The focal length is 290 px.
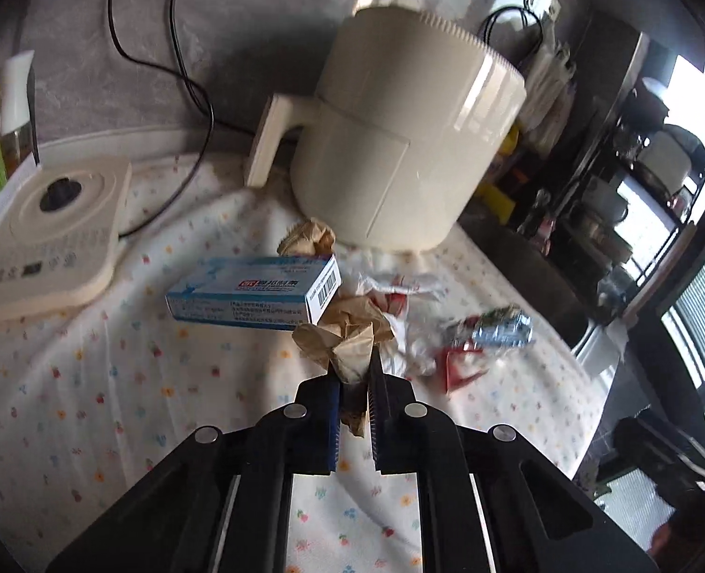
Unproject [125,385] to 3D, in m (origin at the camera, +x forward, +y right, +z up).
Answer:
(0.138, -0.149, -0.066)

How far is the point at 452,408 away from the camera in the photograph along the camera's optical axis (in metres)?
0.215

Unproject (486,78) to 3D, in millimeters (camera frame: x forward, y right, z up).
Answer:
(188, 120, 185)

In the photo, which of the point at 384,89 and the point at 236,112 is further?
the point at 236,112

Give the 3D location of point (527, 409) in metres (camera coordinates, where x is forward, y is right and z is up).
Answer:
(0.240, 0.182, -0.128)

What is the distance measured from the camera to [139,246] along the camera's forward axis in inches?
8.08

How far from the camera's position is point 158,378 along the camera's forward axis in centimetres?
15.3

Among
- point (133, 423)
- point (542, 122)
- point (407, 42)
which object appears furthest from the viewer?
point (542, 122)

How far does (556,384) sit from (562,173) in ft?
1.987

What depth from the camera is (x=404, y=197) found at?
274 mm

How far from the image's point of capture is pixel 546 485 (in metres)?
0.045

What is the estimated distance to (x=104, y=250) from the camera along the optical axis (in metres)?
0.166

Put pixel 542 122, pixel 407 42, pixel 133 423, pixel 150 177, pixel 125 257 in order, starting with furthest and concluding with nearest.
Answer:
1. pixel 542 122
2. pixel 150 177
3. pixel 125 257
4. pixel 407 42
5. pixel 133 423

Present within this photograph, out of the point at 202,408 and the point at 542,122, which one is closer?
the point at 202,408

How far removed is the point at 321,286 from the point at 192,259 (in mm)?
146

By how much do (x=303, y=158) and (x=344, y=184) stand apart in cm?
7.4

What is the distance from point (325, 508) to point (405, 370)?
0.127m

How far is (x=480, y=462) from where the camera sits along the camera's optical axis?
0.063 m

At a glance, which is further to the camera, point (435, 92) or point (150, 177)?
point (150, 177)

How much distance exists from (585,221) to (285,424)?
2.461 feet

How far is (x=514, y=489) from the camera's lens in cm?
4.4

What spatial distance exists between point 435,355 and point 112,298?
26.7 centimetres

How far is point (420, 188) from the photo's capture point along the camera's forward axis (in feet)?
0.886
